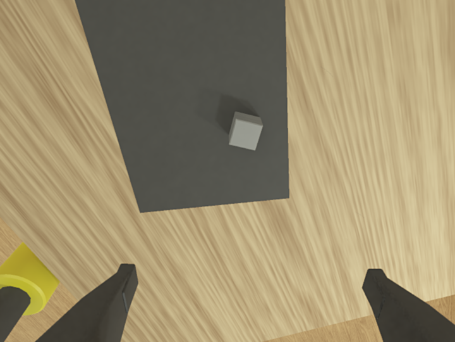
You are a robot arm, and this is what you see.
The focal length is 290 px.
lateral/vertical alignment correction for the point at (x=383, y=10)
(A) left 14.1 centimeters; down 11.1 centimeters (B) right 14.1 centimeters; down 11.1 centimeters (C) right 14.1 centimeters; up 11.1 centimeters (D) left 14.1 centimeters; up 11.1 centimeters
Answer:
C
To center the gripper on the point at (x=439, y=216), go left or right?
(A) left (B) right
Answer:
B
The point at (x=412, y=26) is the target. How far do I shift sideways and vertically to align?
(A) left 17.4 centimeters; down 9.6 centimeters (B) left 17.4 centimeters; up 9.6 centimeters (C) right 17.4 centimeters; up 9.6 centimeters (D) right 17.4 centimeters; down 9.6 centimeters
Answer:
C
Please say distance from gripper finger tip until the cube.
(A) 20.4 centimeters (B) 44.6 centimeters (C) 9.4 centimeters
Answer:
A
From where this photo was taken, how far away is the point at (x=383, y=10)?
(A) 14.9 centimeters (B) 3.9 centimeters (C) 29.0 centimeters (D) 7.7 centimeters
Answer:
C
